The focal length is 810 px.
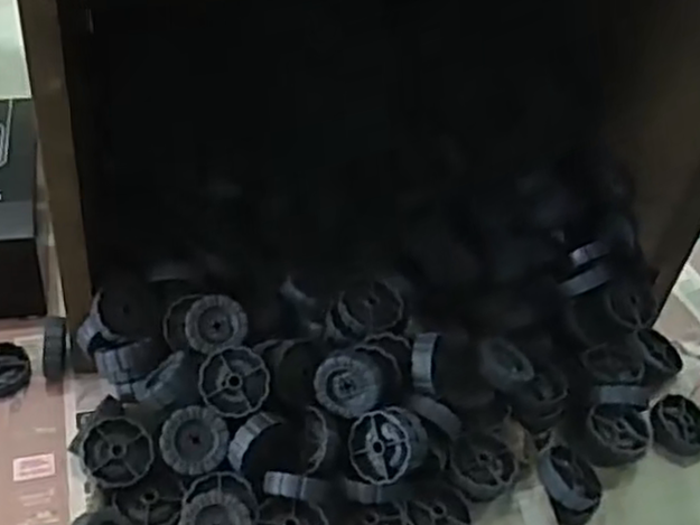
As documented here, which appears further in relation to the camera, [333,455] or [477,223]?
[477,223]

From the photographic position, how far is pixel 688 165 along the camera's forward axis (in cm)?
54.9

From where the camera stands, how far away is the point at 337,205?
61.6 cm

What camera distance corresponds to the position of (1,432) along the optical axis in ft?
1.596

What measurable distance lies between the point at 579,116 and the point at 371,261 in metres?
0.197

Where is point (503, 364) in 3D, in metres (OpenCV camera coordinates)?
(0.096, 0.064, 0.505)

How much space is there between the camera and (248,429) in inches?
17.48

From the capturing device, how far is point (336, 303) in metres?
0.500

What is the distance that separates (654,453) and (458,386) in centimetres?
14.5

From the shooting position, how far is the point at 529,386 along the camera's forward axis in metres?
0.511

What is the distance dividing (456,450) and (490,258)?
0.161 metres

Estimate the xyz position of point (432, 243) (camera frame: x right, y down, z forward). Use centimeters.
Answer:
(6.0, -1.4, 59.0)

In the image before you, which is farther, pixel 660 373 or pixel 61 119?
pixel 660 373

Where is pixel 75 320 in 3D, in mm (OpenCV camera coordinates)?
(-167, 36, 486)

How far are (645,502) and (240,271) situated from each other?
0.294 m

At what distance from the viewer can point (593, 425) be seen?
0.513m

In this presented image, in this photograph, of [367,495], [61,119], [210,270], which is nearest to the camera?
[61,119]

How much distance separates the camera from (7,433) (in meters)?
0.486

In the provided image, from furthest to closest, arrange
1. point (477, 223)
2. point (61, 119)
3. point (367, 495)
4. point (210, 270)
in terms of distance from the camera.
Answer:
point (477, 223) → point (210, 270) → point (367, 495) → point (61, 119)

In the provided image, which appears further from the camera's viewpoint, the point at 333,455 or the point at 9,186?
the point at 9,186

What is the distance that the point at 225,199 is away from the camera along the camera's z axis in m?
0.571

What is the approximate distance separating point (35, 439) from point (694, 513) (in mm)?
402

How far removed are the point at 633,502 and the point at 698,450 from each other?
2.56 inches
